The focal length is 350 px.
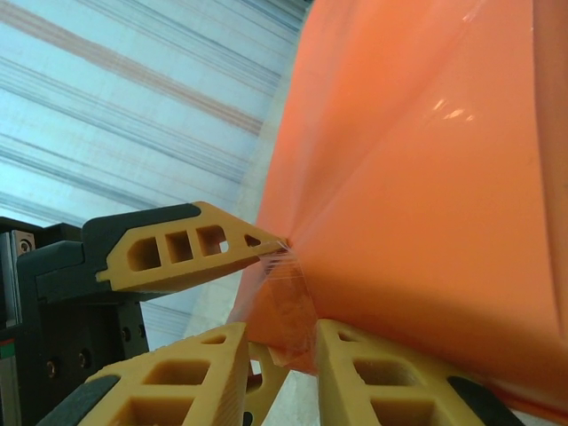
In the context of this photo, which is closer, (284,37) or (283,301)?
(283,301)

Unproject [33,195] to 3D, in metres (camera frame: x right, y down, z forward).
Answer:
(-0.435, -0.026, 0.606)

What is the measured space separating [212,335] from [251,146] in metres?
0.650

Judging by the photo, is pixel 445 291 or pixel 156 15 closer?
pixel 445 291

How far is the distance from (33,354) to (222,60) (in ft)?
2.193

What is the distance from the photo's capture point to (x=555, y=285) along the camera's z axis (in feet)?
0.160

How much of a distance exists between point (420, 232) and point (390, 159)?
0.023 metres

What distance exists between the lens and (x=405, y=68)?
0.103 metres

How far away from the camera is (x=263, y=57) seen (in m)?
0.701

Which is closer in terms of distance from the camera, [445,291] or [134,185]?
[445,291]

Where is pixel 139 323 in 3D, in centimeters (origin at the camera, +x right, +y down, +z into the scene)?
(-6.4, 5.1, 15.6)

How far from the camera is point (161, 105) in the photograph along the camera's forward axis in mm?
654

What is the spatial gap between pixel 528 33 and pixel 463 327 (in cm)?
5.5

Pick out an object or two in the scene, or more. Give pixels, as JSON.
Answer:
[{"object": "clear tape strip", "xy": [288, 293]}]

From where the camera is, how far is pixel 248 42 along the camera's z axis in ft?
2.264

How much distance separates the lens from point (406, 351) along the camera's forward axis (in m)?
0.074

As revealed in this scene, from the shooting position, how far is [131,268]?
0.369 ft

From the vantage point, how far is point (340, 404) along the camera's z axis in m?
0.060
